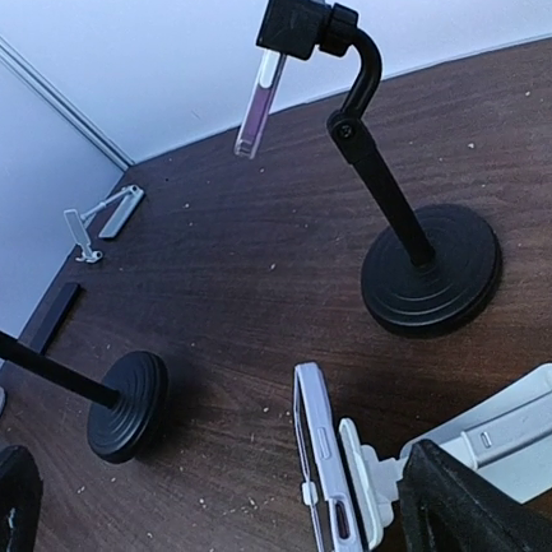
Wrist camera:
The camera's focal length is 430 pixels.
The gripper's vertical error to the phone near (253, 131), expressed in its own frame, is 5.5 cm up.
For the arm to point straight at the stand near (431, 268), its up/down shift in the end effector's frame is 4.0 cm down.
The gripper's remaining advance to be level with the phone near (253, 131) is 14.6 cm.
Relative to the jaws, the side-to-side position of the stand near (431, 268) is 15.1 cm to the right.
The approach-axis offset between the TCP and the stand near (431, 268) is 18.6 cm.
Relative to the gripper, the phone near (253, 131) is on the right.
